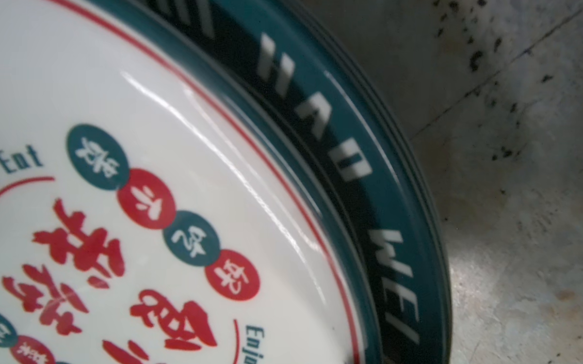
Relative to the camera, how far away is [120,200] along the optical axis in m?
0.114

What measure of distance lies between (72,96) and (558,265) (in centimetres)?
14.8

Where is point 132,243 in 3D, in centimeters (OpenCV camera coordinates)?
(-4.9, 1.9, 11.9)

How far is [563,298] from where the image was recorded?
0.089 m

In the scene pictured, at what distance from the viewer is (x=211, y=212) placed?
101 mm

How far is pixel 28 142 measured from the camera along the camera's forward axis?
119 mm

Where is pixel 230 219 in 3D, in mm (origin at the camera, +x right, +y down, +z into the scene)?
(-16, 10, 98)

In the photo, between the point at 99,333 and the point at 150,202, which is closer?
the point at 150,202

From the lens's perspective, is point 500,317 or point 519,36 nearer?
point 519,36

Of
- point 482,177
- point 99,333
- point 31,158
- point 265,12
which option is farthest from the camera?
point 99,333

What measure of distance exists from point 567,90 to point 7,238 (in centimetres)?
18.3

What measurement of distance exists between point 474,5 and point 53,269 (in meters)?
0.158

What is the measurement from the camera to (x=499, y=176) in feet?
0.286

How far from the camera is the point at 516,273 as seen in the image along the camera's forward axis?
9.3 cm

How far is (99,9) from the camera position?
78 millimetres

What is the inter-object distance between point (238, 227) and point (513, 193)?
0.268 feet

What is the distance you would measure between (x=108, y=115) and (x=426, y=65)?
0.087 m

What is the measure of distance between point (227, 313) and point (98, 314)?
0.055 meters

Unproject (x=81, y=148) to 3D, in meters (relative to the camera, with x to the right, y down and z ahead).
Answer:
(-0.058, -0.009, 0.111)

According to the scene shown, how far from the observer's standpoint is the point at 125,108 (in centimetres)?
9.7

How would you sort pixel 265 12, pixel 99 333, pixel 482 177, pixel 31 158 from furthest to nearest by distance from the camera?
pixel 99 333 → pixel 31 158 → pixel 482 177 → pixel 265 12

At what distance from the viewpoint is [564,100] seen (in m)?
0.074

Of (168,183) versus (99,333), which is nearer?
(168,183)
